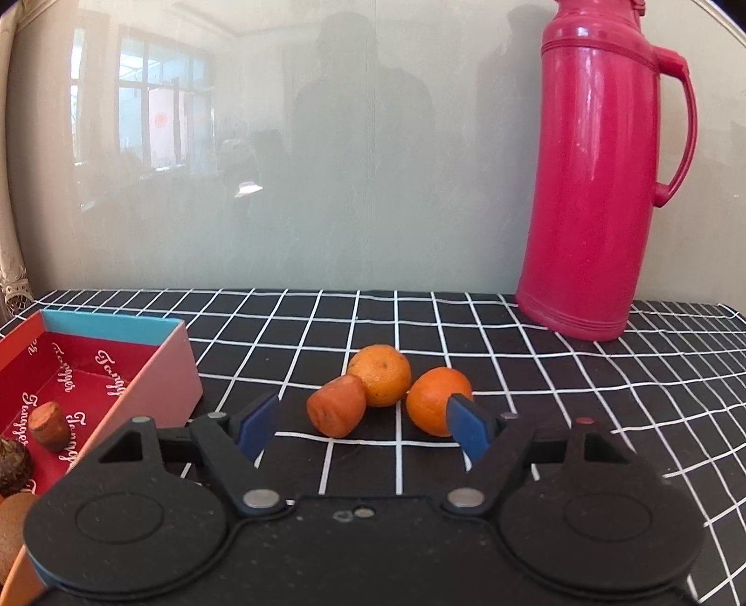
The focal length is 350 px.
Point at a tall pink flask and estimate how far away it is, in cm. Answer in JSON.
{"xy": [606, 177], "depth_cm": 22.7}
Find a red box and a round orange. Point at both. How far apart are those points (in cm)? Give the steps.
Red box: at (163, 373), depth ≈ 16.5 cm
Round orange: at (383, 373), depth ≈ 19.5 cm
Gap in the image plane ≈ 12.0 cm
Depth gap = 19.5 − 16.5 = 3.0 cm
Total distance = √(gap in the image plane² + depth gap²) = √(12.0² + 3.0²) = 12.4 cm
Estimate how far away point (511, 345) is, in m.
0.28
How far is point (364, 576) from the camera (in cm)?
3.9
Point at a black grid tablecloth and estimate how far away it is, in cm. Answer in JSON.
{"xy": [536, 373], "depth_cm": 24.1}
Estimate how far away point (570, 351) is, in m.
0.27
